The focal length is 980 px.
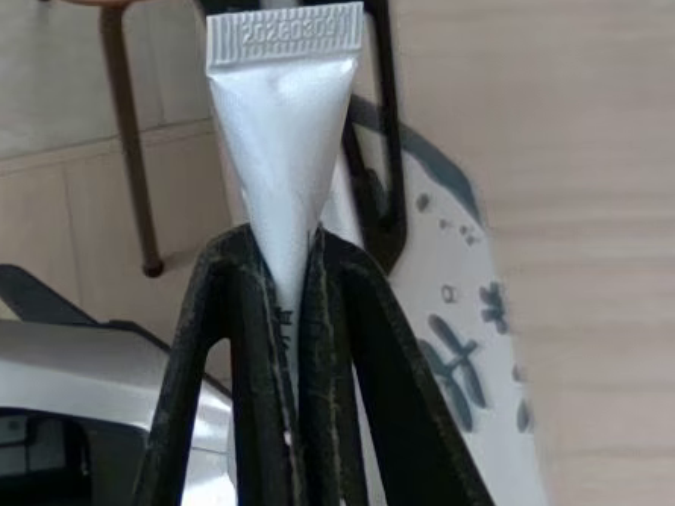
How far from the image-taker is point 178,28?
4.149ft

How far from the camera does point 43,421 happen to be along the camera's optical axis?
0.809 metres

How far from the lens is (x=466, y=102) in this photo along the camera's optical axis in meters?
0.293

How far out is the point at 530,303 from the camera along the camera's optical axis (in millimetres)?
271

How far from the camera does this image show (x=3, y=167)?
1179mm

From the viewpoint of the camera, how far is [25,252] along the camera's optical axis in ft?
3.715

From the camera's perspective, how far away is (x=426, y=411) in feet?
0.330

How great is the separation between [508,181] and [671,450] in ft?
0.273

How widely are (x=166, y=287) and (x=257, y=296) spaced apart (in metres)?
1.021

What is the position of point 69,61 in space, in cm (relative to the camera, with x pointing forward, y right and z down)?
(123.6, -34.9, -24.9)

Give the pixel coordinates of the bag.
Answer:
(490, 349)

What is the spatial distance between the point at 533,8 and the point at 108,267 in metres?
0.882

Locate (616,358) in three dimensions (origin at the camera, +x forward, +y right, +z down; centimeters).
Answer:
(26.5, 7.1, 2.7)

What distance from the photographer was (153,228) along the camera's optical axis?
114.3cm
